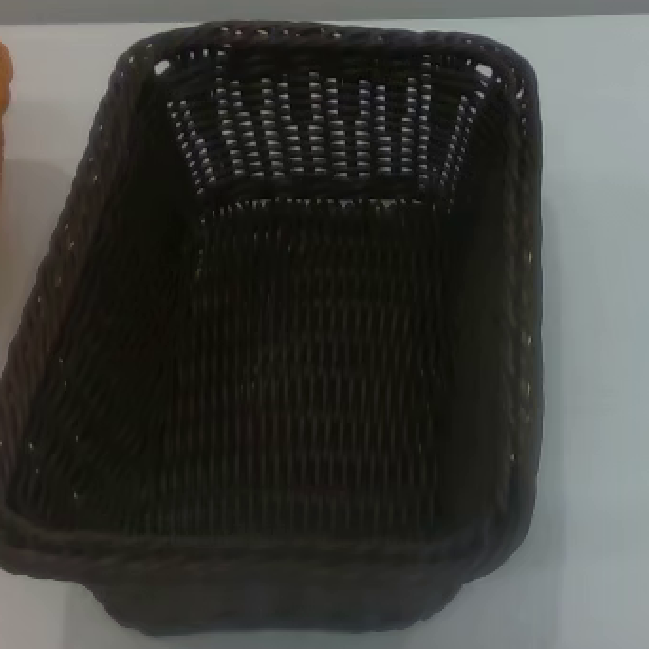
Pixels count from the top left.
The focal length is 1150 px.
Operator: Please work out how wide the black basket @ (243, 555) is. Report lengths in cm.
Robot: Something like 19.8 centimeters.
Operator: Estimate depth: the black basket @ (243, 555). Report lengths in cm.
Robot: 38.0 centimeters or so.
